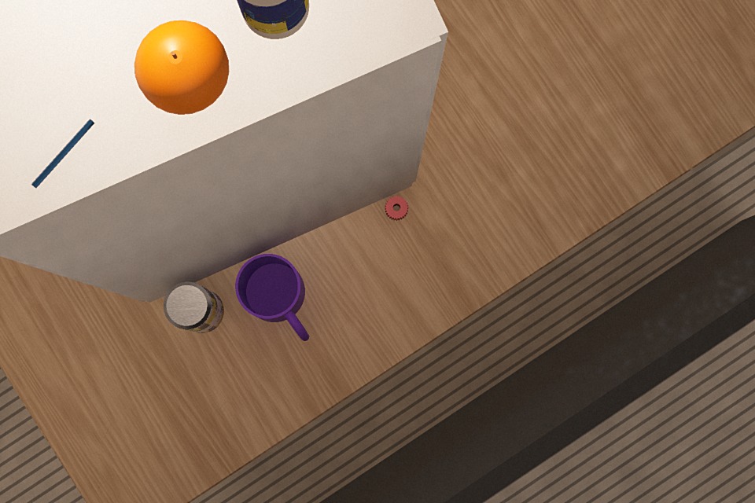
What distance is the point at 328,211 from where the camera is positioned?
1.486m

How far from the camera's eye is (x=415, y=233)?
62.60 inches

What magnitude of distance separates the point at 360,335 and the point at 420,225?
15.2 cm

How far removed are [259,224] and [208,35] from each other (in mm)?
513

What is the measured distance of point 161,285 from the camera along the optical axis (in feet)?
4.864

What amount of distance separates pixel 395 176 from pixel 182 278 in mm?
273

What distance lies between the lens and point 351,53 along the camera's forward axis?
2.955 feet

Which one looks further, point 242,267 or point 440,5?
point 440,5

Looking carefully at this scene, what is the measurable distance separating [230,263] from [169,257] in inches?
10.01

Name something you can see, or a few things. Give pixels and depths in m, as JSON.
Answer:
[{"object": "mug", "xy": [271, 291], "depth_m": 1.579}]

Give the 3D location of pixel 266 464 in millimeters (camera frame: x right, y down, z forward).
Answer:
(-198, 379, 2335)

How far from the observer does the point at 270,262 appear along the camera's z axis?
1569mm

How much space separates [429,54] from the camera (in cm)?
92.8

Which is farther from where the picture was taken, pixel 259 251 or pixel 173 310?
pixel 259 251

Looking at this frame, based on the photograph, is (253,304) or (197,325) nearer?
(197,325)

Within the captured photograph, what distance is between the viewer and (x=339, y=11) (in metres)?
0.903

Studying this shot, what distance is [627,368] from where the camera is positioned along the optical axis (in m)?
1.313

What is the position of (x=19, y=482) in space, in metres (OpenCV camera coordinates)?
(-0.637, 0.411, 2.331)
